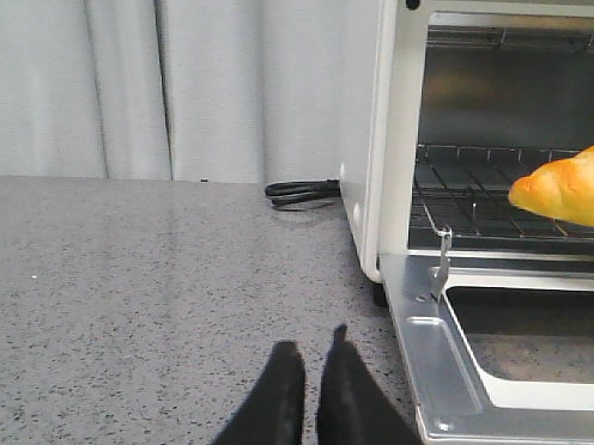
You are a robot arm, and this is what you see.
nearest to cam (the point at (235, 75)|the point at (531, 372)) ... point at (531, 372)
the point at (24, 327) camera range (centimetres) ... 35.8
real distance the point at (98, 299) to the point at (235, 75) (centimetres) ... 33.6
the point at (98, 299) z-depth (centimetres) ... 39.5
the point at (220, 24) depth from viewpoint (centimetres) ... 62.8
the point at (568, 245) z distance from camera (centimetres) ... 36.3
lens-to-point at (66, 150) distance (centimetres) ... 67.5
